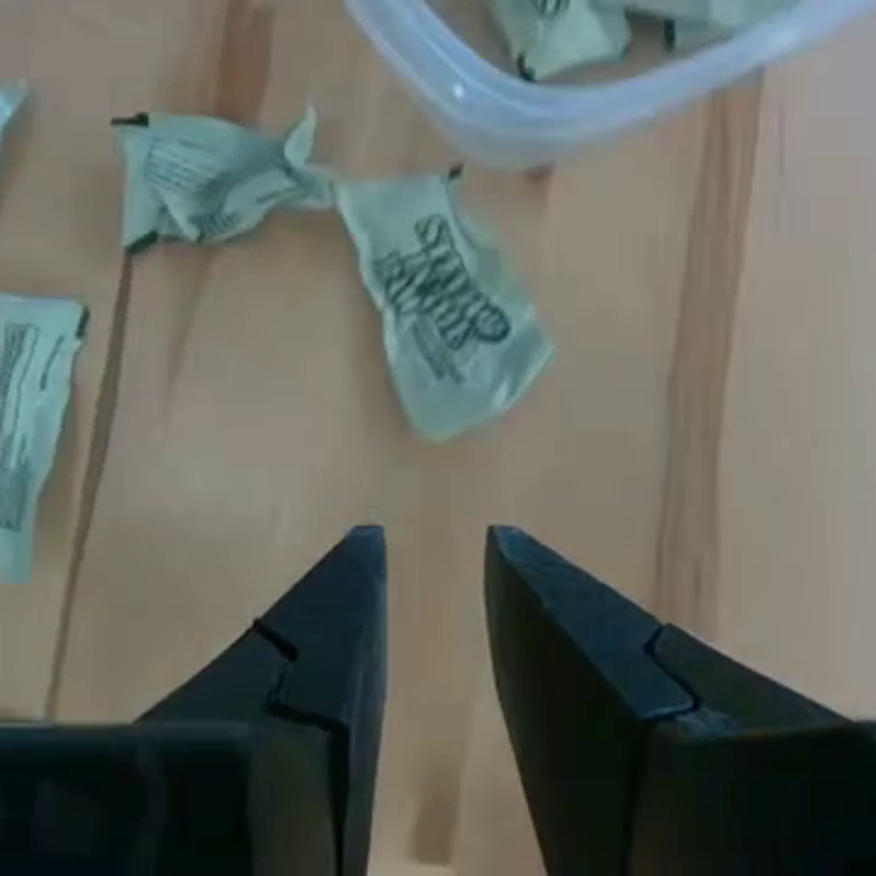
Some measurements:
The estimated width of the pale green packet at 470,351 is 1.1 inches.
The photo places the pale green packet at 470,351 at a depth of 6.3 inches.
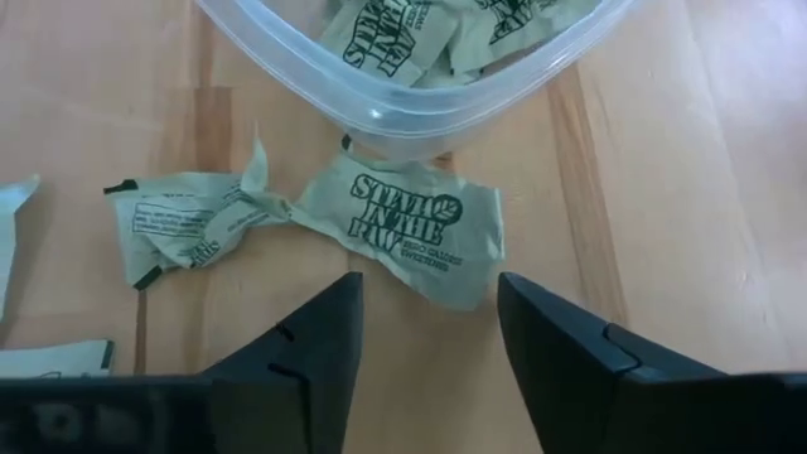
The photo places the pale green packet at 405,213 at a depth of 4.4 inches.
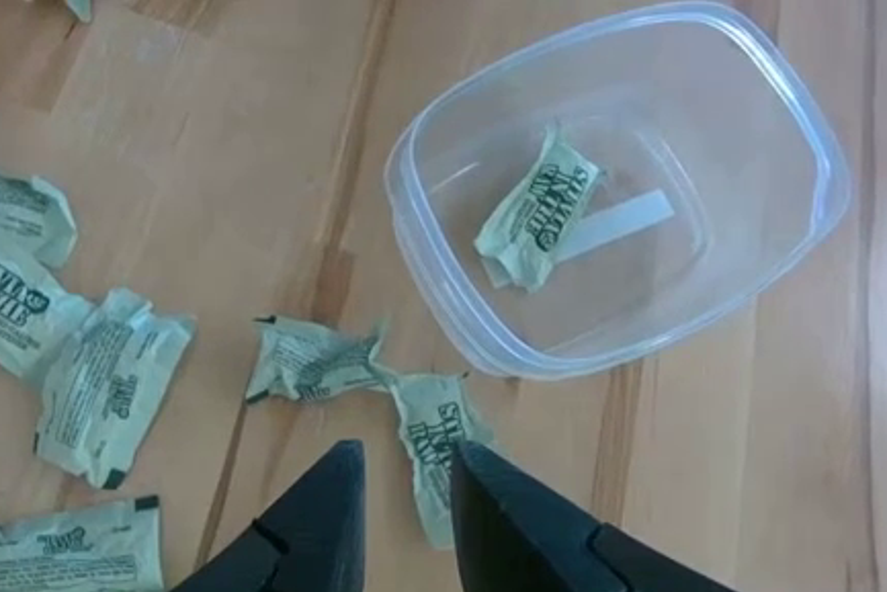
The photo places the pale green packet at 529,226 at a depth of 9.1 inches.
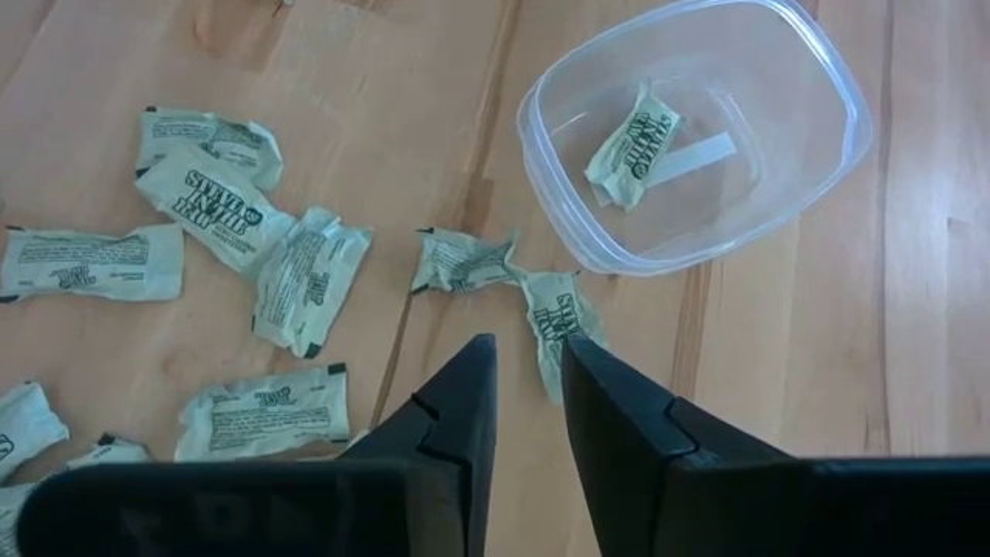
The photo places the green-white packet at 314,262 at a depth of 7.6 inches.
